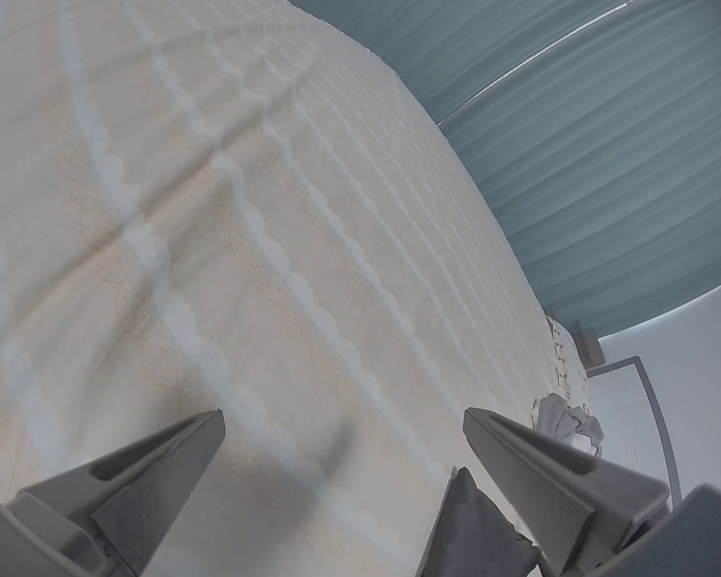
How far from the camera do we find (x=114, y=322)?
0.08 metres

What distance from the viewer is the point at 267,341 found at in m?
0.14

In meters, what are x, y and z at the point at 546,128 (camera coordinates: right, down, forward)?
(1.011, -0.851, 1.103)

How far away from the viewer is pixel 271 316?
15.0 cm

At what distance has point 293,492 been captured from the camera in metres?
0.12

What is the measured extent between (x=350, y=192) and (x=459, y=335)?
0.727 ft

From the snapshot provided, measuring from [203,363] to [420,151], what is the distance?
62.7 cm

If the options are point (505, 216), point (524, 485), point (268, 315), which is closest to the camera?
point (524, 485)

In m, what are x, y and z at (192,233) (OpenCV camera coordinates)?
(-0.093, -0.031, 0.126)

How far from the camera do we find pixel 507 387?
1.327 feet

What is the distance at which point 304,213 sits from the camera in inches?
7.95

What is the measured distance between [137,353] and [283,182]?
0.531 feet

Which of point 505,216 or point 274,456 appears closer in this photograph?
point 274,456

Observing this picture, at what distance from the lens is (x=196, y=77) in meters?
0.16

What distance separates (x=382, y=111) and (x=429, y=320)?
471 millimetres

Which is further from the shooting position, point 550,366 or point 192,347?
point 550,366

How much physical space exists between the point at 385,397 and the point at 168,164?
0.22 metres

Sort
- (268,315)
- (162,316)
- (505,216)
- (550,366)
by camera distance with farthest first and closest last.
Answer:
(505,216) → (550,366) → (268,315) → (162,316)

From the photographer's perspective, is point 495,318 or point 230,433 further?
point 495,318

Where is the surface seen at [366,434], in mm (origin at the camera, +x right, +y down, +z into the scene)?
(5, 101, 167)

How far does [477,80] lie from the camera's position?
1139 mm

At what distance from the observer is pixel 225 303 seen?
5.13 inches

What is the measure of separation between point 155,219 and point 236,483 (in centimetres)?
14.0
